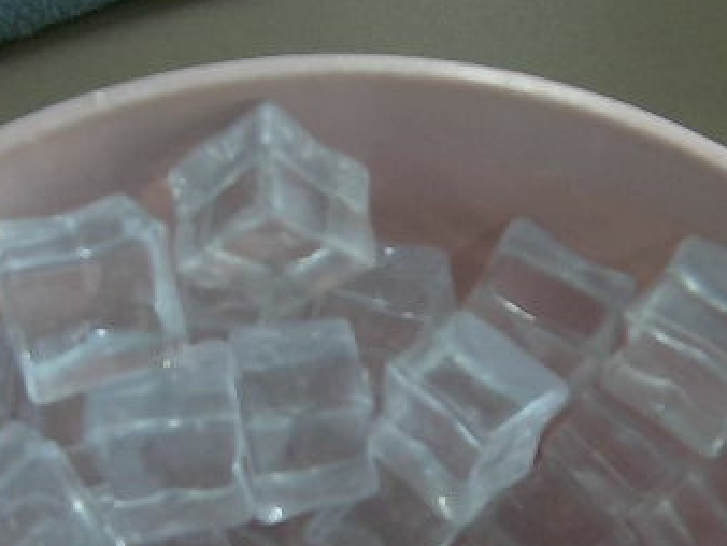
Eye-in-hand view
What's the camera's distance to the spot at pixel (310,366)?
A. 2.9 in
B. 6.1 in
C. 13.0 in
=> B
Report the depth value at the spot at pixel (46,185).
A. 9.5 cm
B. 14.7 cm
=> B
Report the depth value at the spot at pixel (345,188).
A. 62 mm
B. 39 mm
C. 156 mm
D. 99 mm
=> C
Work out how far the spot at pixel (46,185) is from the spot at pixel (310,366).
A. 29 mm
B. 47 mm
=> B
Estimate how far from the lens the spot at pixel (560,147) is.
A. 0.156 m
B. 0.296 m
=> A
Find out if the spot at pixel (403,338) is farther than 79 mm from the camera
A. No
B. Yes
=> B
